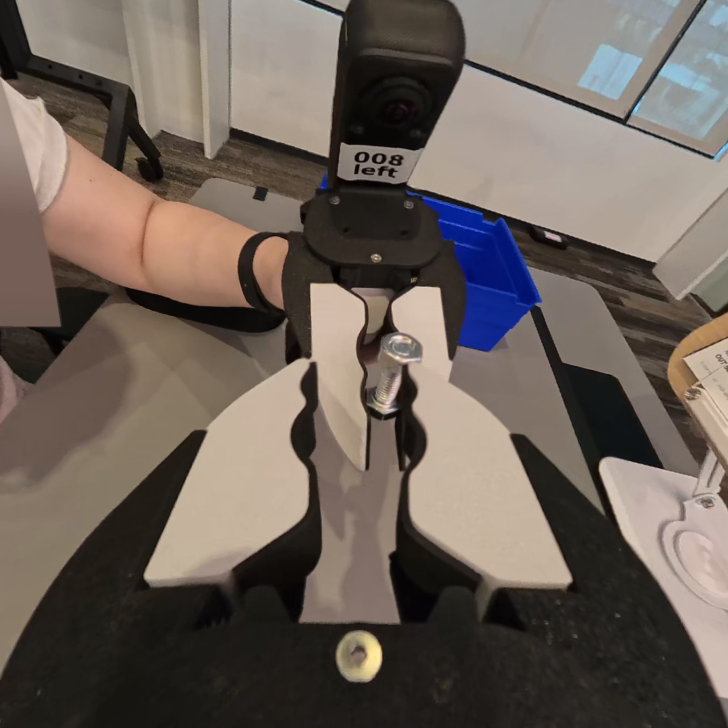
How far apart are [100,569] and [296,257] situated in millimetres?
161

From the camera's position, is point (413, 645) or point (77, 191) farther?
point (77, 191)

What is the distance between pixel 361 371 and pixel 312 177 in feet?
8.856

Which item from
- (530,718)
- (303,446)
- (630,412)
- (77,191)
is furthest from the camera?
(630,412)

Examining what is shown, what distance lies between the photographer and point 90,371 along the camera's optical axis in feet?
1.174

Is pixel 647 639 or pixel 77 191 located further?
pixel 77 191

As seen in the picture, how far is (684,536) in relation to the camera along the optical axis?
0.387 meters

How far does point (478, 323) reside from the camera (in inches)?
19.53

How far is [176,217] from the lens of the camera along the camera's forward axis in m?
0.368

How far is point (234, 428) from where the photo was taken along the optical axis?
0.092 m

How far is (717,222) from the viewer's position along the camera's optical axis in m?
2.696

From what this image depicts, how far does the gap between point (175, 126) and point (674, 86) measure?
2.992 m

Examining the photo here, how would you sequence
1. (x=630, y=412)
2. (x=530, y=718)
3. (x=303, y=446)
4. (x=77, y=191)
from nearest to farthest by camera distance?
1. (x=530, y=718)
2. (x=303, y=446)
3. (x=77, y=191)
4. (x=630, y=412)

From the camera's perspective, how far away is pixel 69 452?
0.301 m

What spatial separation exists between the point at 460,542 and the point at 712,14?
3387 mm

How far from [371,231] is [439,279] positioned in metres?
0.043

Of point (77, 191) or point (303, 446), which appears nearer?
point (303, 446)

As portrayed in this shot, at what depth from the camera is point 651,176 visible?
2.666 metres

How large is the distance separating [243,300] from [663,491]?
517 mm

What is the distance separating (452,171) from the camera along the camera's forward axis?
270.3 centimetres

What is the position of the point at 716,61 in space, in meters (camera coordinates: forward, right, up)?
(2.315, 2.007, 1.712)

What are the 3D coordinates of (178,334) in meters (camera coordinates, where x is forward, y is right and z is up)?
(0.417, -0.205, 0.031)

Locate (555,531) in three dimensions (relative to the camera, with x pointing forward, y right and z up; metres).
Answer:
(0.068, 0.035, -0.031)
